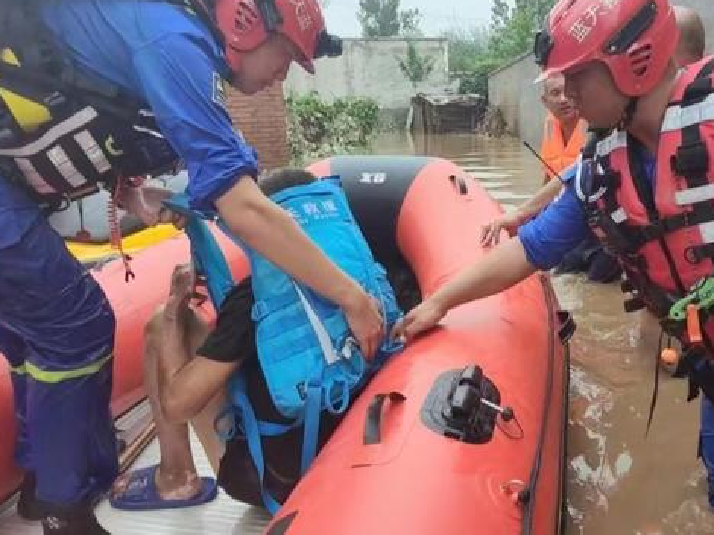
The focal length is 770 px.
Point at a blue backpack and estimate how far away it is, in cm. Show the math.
Location: (300, 321)
Edge pixels: (275, 509), (303, 187)
Size in the image = √((303 - 275)² + (509 - 187)²) = 323 px
True size ≈ 63.4 cm
Distance from the camera = focal length · true size / size in the image = 770 · 63.4 / 323 = 151.1 cm
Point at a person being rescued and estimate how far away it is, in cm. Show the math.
Location: (246, 357)
Edge pixels: (167, 506), (334, 187)
Size in the image = √((334 - 167)² + (506 - 187)²) = 360 px
True size ≈ 76.1 cm
Distance from the camera = focal length · true size / size in the image = 770 · 76.1 / 360 = 162.8 cm
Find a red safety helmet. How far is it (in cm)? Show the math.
Location: (611, 31)
Edge pixels: (535, 37), (676, 26)
Size in the image = √((676 - 535)² + (37 - 26)²) = 141 px
True size ≈ 24.6 cm
Distance from the camera = focal length · true size / size in the image = 770 · 24.6 / 141 = 134.3 cm
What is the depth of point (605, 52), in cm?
131.4
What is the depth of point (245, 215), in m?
1.347
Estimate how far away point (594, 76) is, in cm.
136.0
